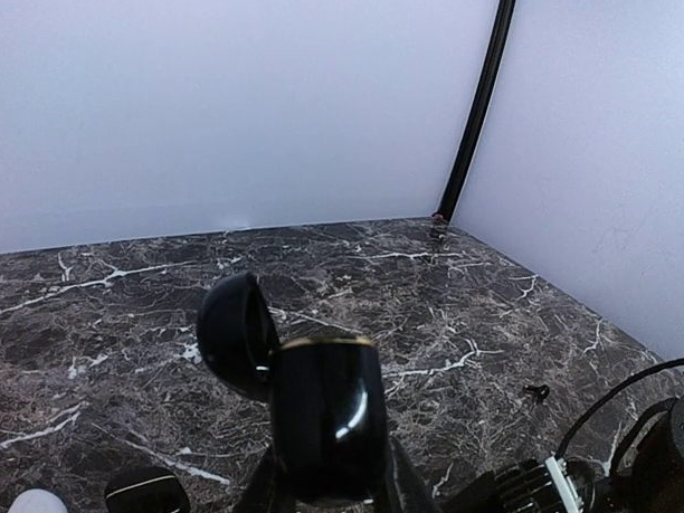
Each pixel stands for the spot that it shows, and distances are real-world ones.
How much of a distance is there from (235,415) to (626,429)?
18.19 inches

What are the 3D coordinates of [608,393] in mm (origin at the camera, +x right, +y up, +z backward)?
(351, -179, -397)

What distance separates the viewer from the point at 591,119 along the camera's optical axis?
67.8 cm

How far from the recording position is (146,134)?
462 millimetres

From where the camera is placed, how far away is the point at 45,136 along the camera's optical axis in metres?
0.37

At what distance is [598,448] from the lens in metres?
0.33

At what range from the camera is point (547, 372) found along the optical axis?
44.3cm

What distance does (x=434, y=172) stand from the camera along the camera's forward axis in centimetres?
90.5

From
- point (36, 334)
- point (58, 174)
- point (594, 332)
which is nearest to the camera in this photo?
point (36, 334)

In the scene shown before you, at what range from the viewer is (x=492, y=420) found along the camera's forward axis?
0.35m

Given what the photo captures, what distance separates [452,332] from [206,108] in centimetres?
46.0

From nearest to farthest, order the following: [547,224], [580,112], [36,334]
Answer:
[36,334] → [580,112] → [547,224]

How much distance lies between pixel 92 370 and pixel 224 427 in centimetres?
13.0

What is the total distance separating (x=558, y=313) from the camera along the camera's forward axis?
611mm

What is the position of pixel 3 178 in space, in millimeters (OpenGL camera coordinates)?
(-434, 101, -351)

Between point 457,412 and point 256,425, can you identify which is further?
point 457,412

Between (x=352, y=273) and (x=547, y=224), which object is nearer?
(x=352, y=273)

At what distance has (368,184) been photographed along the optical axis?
0.78 m

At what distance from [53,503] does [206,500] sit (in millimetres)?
105

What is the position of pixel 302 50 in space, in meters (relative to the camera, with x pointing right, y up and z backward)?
(-0.061, 0.326, -0.547)

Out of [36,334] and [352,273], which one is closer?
[36,334]

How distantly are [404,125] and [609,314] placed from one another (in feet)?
2.00

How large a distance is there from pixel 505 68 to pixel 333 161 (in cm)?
53.0
